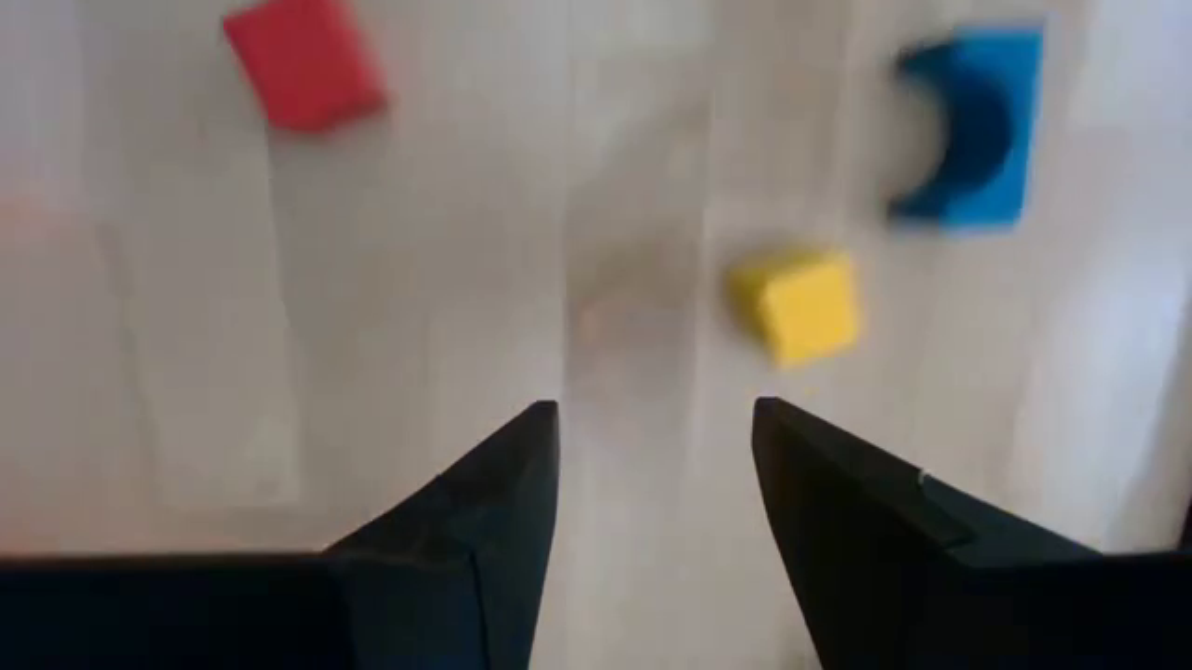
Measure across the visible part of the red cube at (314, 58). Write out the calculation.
True size ≈ 3.2 cm
Edges: (253, 88), (362, 35)
Size in the image = sqrt((362 - 253)^2 + (88 - 35)^2) = 121 px
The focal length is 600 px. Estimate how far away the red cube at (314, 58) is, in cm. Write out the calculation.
Depth = focal length * true size / size in the image = 600 * 3.2 / 121 = 15.9 cm
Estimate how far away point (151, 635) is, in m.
0.036
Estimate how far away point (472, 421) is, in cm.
21.9
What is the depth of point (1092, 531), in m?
0.275
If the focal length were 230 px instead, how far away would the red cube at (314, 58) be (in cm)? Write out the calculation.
Depth = focal length * true size / size in the image = 230 * 3.2 / 121 = 6.1 cm
